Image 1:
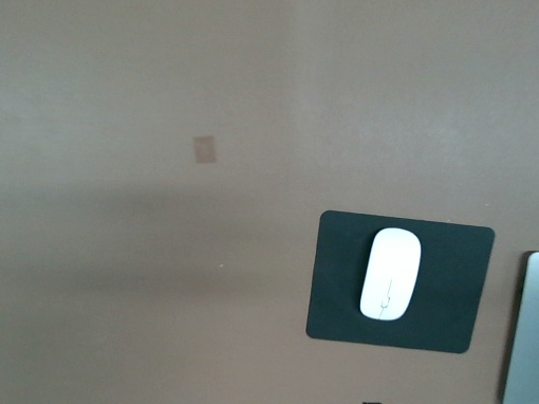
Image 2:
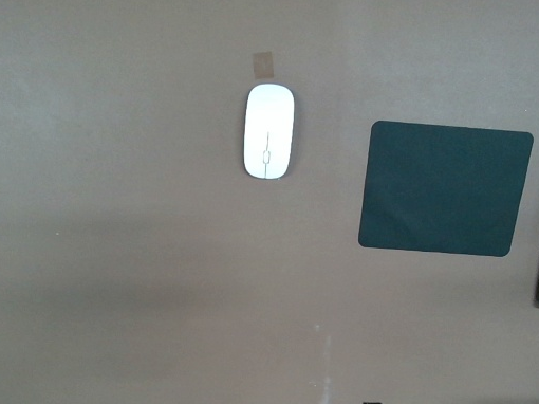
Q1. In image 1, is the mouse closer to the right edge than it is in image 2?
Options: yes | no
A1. yes

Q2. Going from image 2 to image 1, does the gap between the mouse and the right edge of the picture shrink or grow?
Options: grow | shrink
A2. shrink

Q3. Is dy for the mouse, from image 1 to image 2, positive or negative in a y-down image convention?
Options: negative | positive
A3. negative

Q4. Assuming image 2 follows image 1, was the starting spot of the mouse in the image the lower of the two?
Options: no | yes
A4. yes

